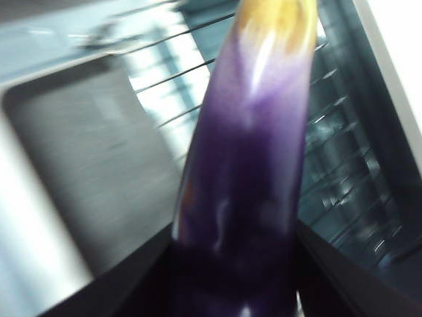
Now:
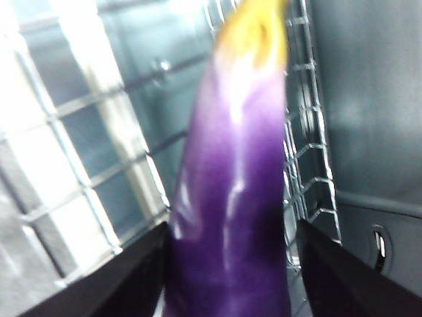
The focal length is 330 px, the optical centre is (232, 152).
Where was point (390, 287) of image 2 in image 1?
on the gripper
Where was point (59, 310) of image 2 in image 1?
on the gripper
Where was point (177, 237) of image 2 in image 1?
moved
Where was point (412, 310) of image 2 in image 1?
on the gripper
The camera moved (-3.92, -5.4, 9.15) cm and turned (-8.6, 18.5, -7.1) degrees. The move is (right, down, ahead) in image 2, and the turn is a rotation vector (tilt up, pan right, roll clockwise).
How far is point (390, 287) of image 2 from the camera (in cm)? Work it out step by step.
Match in image 1: it moves with the camera, so can't triangulate
Estimated depth ≈ 7.6 cm
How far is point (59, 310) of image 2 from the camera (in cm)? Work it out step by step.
Match in image 1: it moves with the camera, so can't triangulate
Estimated depth ≈ 7.0 cm
